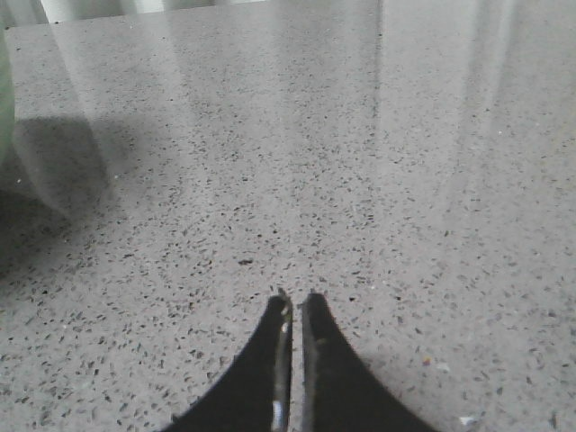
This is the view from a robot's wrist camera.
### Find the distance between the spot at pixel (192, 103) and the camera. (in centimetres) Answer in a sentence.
The range from the camera to the spot at pixel (192, 103) is 33.7 cm.

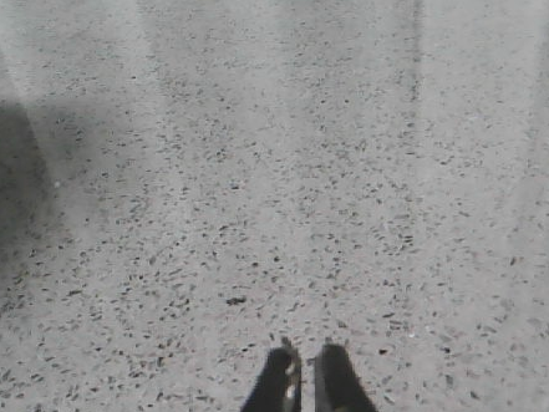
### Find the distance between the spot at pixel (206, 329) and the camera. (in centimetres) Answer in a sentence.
The range from the camera to the spot at pixel (206, 329) is 18.4 cm.

